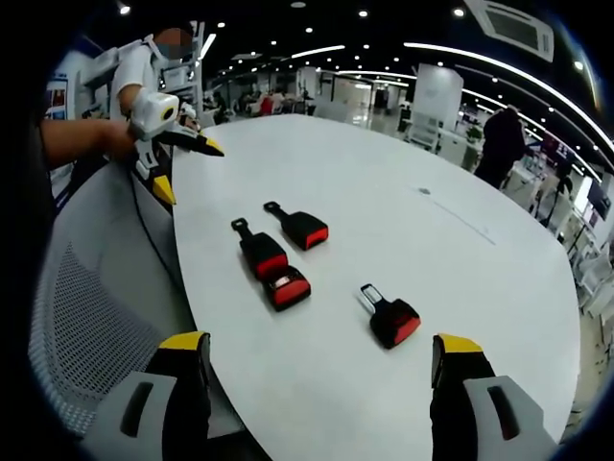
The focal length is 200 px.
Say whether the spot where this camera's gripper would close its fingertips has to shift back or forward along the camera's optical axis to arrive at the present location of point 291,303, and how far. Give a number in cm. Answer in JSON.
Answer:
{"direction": "forward", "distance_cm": 11.8}

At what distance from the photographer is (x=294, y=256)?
12.60 inches

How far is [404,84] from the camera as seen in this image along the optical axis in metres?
4.292

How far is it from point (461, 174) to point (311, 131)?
2.809 feet

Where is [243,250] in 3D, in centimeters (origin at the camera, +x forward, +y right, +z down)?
(29.1, -10.4, 1.8)

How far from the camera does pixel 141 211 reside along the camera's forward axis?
0.904ft

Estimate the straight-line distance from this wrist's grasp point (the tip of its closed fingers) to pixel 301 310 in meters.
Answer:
0.128

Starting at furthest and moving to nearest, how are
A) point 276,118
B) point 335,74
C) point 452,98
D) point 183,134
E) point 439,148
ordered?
point 335,74 → point 452,98 → point 439,148 → point 276,118 → point 183,134

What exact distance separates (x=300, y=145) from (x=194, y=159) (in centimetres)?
46.3

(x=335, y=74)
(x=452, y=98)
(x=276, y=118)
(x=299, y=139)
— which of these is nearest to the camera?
(x=299, y=139)

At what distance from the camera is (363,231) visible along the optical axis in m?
0.376

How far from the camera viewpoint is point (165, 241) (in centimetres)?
32.8

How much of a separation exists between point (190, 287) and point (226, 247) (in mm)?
97

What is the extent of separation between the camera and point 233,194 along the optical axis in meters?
0.468

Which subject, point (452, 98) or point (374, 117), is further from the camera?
point (374, 117)

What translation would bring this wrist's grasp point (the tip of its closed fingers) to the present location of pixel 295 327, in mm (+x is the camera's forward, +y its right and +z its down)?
(105, -25, 47)

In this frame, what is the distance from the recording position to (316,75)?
15.806 ft

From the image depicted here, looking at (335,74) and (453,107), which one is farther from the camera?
(335,74)

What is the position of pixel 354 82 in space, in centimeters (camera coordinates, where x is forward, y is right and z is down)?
(472.7, 124.8, -470.1)

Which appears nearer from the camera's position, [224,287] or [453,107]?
[224,287]

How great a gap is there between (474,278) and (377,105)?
6659 mm

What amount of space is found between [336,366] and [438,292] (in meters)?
0.198

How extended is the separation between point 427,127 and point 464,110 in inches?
83.35

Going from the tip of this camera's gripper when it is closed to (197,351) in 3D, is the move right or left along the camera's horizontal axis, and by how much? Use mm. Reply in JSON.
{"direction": "left", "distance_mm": 61}

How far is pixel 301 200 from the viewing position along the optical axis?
45.3cm

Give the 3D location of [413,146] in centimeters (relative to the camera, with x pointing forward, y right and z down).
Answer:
(101.6, 59.1, -54.3)

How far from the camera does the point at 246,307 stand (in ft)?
0.807
